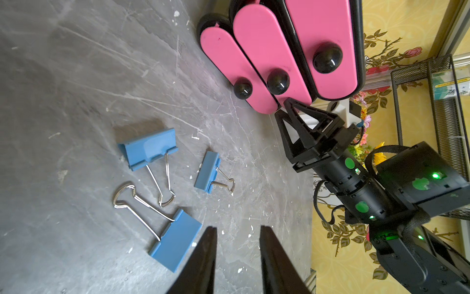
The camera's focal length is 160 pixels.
<question>Give your best guess for how wide the knob at pixel (328,54) is.</question>
<answer>Around 1 inch.</answer>
<question>How far does the knob at pixel (328,54) lie from the point of view of this shot?</question>
<answer>Around 7 inches.</answer>
<question>Using depth, how far is the knob at pixel (328,54) from the blue binder clip at pixel (211,162)?</question>
<answer>Around 7 inches.</answer>
<question>From where this photo was taken, how far away is the blue binder clip at pixel (211,162)?</question>
<answer>Around 9 inches.</answer>
